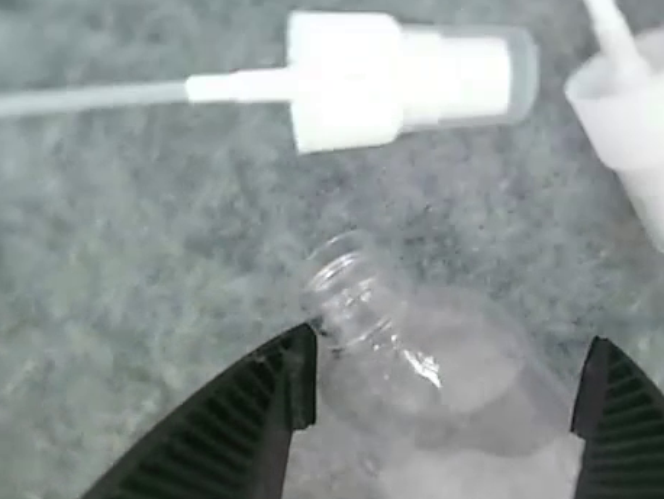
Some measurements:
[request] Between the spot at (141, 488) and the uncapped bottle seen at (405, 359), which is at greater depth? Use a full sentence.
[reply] Between the uncapped bottle seen at (405, 359) and the spot at (141, 488), the one that lies farther from the camera is the uncapped bottle seen at (405, 359).
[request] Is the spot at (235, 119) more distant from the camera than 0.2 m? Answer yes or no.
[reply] no
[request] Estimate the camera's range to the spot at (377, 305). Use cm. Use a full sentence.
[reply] The range from the camera to the spot at (377, 305) is 13.1 cm.
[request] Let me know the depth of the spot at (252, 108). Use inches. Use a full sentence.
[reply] The z-distance from the camera to the spot at (252, 108) is 5.1 in.
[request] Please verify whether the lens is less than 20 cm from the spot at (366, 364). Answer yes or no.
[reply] yes
